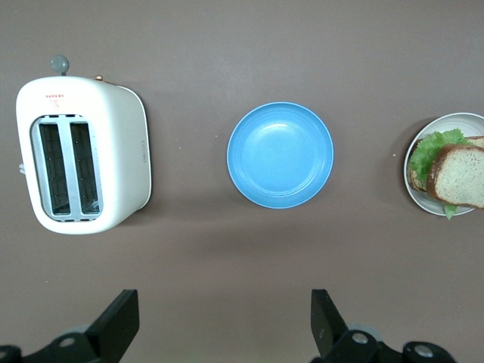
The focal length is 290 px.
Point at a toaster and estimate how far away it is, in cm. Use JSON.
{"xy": [83, 128], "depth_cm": 42.1}
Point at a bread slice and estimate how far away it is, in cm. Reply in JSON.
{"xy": [456, 174], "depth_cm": 51.1}
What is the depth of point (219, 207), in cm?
58.4
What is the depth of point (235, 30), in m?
0.522
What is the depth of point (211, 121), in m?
0.552
